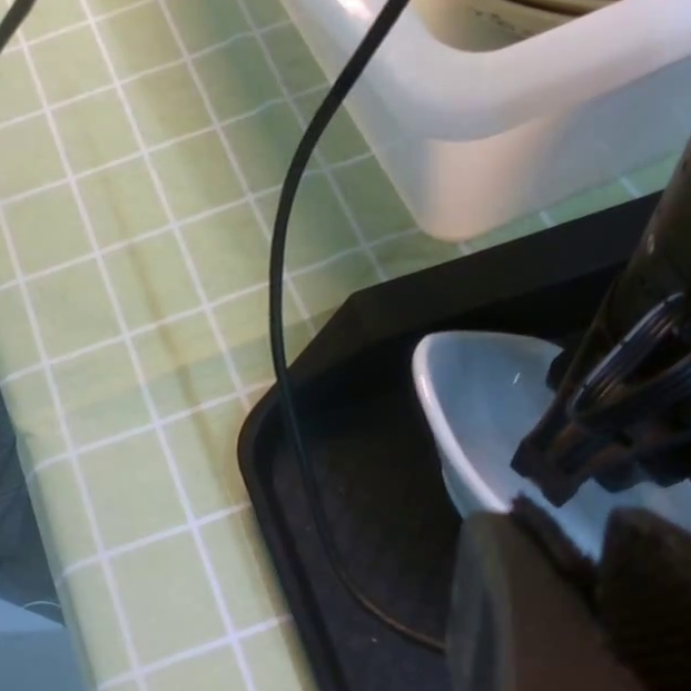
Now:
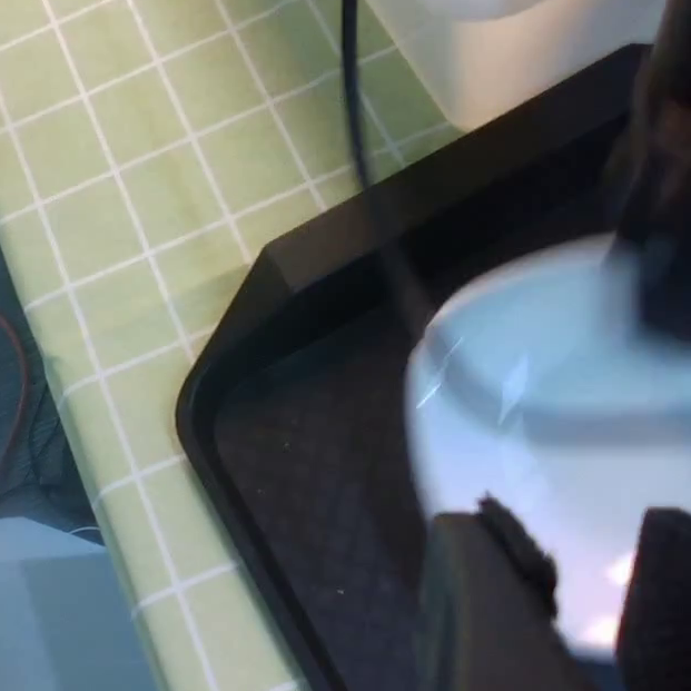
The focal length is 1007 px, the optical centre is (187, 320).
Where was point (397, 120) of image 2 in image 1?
[372, 222]
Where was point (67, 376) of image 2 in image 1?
[38, 451]
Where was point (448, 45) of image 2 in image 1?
[423, 157]
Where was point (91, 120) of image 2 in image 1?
[77, 202]
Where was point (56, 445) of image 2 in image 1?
[14, 515]
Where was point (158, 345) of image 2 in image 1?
[131, 426]
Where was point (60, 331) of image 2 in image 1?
[33, 406]
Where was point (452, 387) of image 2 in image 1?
moved
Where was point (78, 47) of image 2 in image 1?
[68, 132]
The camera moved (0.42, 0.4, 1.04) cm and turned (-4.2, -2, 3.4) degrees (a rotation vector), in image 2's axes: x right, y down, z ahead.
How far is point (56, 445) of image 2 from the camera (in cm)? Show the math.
Same point in image 1: (14, 515)
Lens distortion: small
Corrected for the turn = (14, 515) rotated by (4.2, 2, -3.4) degrees = (61, 447)
Parallax in x = 61 - 56 = 5 px, too small to triangulate
Estimated depth ~ 121.1 cm
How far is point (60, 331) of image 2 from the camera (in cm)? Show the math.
Same point in image 1: (33, 406)
Lens distortion: small
Corrected for the turn = (33, 406) rotated by (4.2, 2, -3.4) degrees = (72, 340)
Parallax in x = 72 - 60 = 12 px
Pixels from centre = 72 - 187 = -115 px
Depth = (focal length * move right - pixels from centre * move ahead) / parallax = (1007 * 0.42 - (-115) * 1.04) / 12 = (422.94 - (-119.6)) / 12 = 542.54 / 12 = 45.2 cm
